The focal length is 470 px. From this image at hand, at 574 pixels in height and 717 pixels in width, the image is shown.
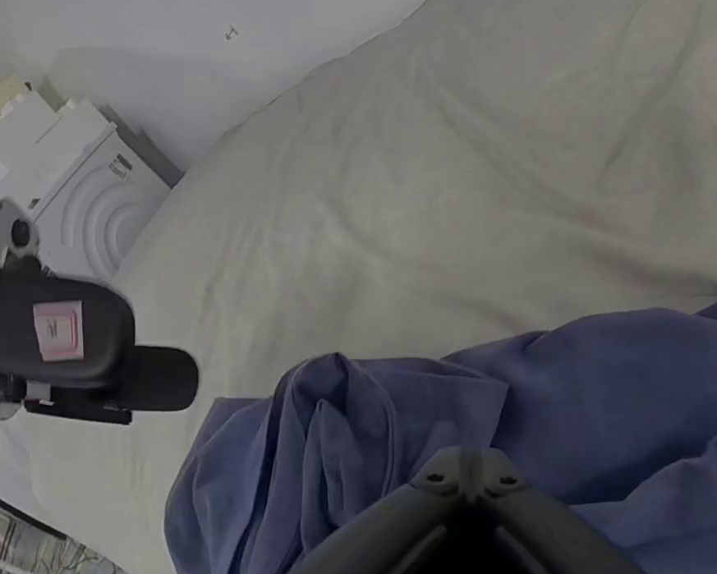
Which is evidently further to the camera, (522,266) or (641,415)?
(522,266)

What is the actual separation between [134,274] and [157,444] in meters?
0.713

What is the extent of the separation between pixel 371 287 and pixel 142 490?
0.335 m

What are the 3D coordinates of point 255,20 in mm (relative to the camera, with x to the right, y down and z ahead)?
(-345, -769, 1235)

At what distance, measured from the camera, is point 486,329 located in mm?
259

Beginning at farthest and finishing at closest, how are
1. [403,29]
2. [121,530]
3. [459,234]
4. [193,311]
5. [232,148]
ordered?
[232,148] → [403,29] → [193,311] → [121,530] → [459,234]

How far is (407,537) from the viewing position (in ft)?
0.233

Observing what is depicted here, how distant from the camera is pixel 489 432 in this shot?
0.591 feet

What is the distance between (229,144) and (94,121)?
734 millimetres

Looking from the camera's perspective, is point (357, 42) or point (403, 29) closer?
point (403, 29)

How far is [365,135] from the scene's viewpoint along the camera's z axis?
0.570 metres

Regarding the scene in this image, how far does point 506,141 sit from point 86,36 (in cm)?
175.9

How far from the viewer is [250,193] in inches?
29.90

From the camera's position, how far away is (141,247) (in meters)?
1.233

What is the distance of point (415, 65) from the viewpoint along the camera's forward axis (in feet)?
2.107

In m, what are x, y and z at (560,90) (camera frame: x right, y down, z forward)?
(0.167, -0.169, 0.347)

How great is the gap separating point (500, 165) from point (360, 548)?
12.77 inches

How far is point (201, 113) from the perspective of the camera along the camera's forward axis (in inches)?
61.29

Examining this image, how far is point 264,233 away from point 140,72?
1.323m

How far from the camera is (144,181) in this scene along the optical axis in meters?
1.624

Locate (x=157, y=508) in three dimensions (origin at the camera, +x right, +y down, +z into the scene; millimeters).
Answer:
(-205, 212, 406)

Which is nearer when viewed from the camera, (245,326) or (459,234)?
(459,234)

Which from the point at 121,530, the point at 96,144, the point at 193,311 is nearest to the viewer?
the point at 121,530
